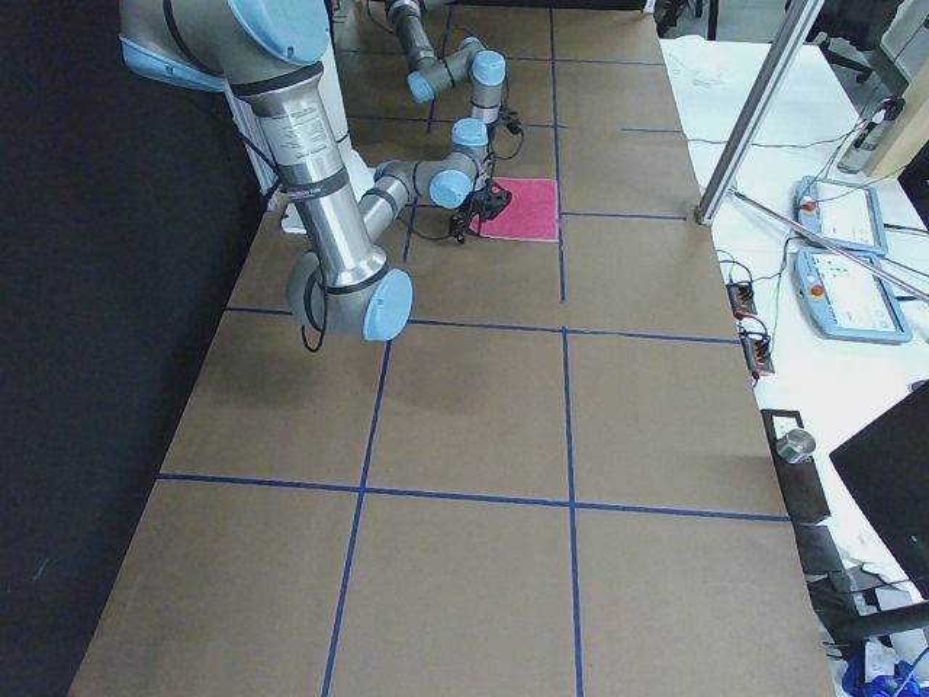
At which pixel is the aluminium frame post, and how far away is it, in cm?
(791, 53), 104.9 cm
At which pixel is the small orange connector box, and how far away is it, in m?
(741, 294), 1.377 m
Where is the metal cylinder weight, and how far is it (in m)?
(794, 446), 1.076 m
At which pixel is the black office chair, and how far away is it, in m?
(862, 23), 2.982 m
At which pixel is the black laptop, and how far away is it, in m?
(886, 466), 0.882 m
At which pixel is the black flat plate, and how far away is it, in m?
(801, 484), 1.066 m
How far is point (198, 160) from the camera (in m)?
1.262
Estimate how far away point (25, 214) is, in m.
0.766
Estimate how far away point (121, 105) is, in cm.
94.8
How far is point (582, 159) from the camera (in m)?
1.597
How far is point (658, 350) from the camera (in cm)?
120.4
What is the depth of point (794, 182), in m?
1.680
